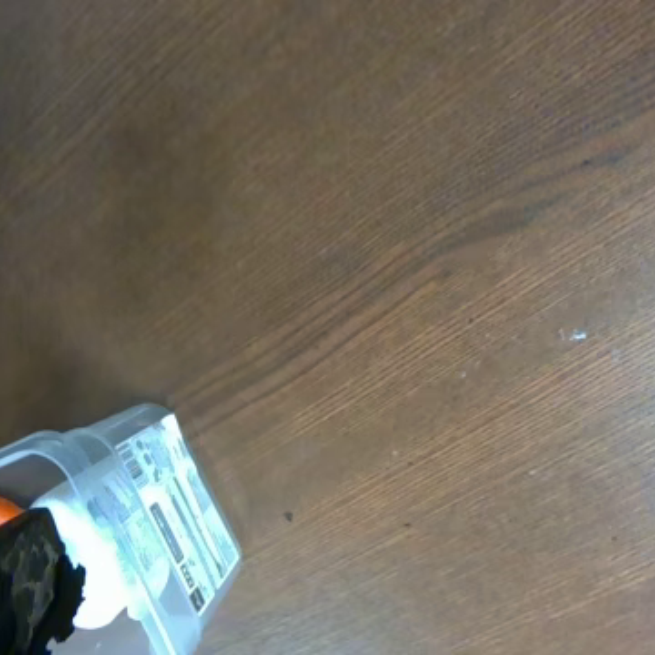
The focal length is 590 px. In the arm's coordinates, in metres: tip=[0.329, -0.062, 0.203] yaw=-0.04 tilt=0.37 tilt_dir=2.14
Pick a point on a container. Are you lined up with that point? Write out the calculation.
Container: at (124, 463)
Where the gripper would land: (435, 342)
Error right in the image ≈ -0.139 m
Error up in the image ≈ -0.054 m
Image right, in the arm's axes = (cos(yaw), sin(yaw)) = (cos(-0.04), sin(-0.04)) = (0.999, -0.040)
Image up, in the arm's axes = (-sin(yaw), cos(yaw)) = (0.040, 0.999)
Move = error right · image right + error up · image up = -0.139 · (0.999, -0.040) + (-0.054) · (0.040, 0.999) = (-0.141, -0.048) m
Goal = tip + move = (0.329, -0.062) + (-0.141, -0.048) = (0.188, -0.110) m
Distance to move = √((-0.141)² + (-0.048)²) = 0.149 m
Lined up (within 0.02 m)? 0.149 ≥ 0.02, so no
